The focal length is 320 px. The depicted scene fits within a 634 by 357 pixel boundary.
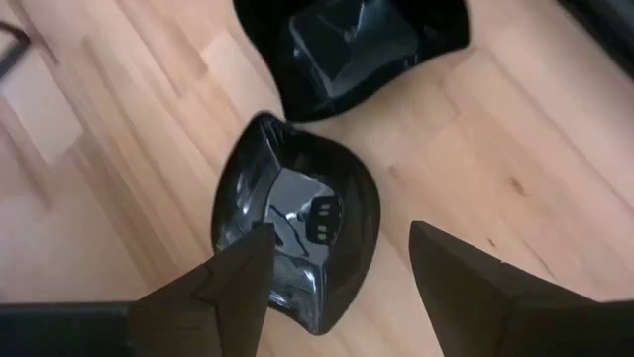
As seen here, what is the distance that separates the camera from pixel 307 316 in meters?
0.155

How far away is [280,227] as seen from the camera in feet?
0.515

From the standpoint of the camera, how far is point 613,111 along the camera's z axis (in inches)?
5.68

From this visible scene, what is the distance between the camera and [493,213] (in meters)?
0.157

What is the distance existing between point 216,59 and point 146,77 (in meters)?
0.051

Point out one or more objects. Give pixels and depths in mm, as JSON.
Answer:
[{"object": "square dish", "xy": [353, 45], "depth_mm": 169}, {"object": "leaf-shaped dish", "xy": [296, 218], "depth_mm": 156}]

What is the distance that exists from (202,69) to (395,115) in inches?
4.67

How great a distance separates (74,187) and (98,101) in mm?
62

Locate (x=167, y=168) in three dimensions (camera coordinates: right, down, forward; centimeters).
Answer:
(-9.3, -0.9, 20.3)

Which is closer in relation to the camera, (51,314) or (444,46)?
(51,314)

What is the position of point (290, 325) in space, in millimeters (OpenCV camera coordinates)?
(-14, 83, 184)

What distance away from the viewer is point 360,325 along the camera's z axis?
0.574 ft

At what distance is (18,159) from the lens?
23.3 centimetres

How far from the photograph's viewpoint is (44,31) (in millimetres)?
225

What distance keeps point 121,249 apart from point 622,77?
11.43 inches

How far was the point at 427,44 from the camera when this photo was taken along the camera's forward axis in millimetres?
138

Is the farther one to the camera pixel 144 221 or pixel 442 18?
pixel 144 221
